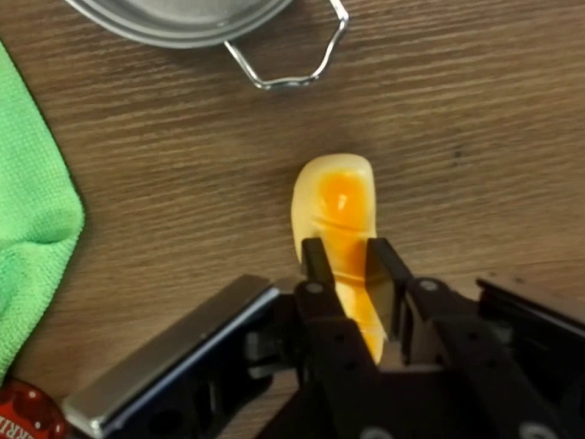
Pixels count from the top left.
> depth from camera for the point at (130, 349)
~217 mm
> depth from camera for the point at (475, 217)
~198 mm
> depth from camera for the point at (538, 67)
~176 mm
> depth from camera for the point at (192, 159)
~184 mm
